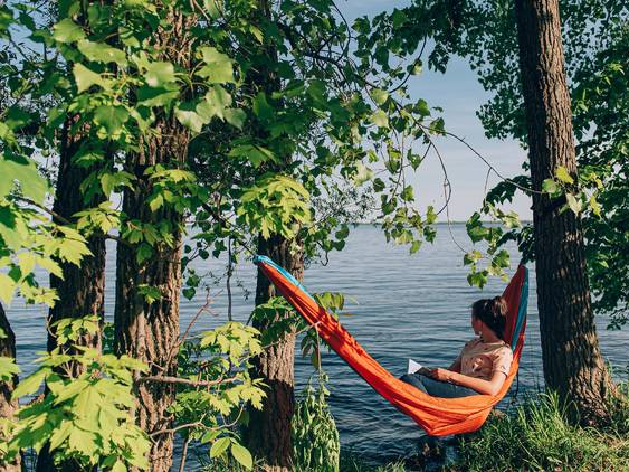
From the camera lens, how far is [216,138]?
429 cm

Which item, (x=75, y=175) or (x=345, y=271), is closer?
(x=75, y=175)

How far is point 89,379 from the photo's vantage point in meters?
2.33

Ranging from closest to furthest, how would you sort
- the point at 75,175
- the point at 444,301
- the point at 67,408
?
the point at 67,408 → the point at 75,175 → the point at 444,301

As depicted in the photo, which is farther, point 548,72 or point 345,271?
point 345,271

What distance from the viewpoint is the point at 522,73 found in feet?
15.3

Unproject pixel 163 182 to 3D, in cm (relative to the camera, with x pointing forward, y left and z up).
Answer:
(284, 71, 25)

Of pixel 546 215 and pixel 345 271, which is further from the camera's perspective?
pixel 345 271

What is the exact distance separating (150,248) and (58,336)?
0.66 meters

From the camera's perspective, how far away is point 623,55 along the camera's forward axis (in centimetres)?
584

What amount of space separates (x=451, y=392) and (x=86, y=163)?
293cm

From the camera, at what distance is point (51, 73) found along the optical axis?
2.55m

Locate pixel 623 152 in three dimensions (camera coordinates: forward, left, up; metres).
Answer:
(5.18, -2.80, 0.75)

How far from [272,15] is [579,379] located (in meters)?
3.48

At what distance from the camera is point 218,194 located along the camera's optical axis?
14.0 feet

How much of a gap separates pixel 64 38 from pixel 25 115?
0.37m

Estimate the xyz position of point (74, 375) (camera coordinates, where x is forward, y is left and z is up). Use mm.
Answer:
(4046, 1608, -934)

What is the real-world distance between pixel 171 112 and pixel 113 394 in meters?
1.77

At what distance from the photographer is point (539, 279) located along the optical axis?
4.67 m

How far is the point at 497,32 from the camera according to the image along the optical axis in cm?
781

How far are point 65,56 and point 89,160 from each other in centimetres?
67

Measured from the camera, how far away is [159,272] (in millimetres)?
3395

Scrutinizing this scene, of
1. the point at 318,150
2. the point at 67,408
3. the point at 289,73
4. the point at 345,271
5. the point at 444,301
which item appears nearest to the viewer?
the point at 67,408
